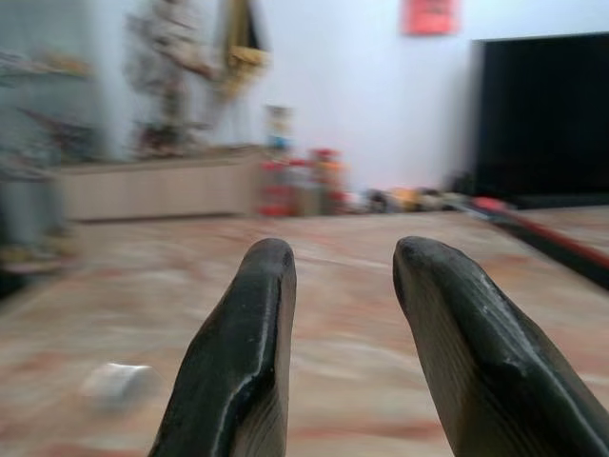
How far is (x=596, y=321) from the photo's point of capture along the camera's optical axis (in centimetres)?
42.8

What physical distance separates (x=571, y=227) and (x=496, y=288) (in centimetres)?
91.3

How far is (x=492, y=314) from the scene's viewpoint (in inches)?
2.50

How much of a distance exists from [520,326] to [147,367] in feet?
1.326

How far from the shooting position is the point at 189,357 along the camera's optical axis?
62mm

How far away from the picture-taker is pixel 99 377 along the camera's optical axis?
35.2 cm

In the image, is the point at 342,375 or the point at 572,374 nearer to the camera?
the point at 572,374

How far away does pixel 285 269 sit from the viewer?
0.084 m

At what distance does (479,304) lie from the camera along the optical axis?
0.066m

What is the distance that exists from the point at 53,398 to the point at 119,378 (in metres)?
0.065

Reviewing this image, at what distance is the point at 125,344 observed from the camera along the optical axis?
44.3cm

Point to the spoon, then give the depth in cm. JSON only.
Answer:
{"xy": [117, 384], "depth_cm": 35.2}

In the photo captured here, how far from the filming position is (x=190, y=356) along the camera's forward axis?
0.204ft

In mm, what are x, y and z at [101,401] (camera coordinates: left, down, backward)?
(180, 154, -338)

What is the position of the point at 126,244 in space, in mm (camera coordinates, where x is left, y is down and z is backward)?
(406, 42, -868)

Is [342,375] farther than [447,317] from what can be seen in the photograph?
Yes

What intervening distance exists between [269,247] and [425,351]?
4.2 cm

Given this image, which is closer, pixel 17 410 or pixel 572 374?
pixel 572 374
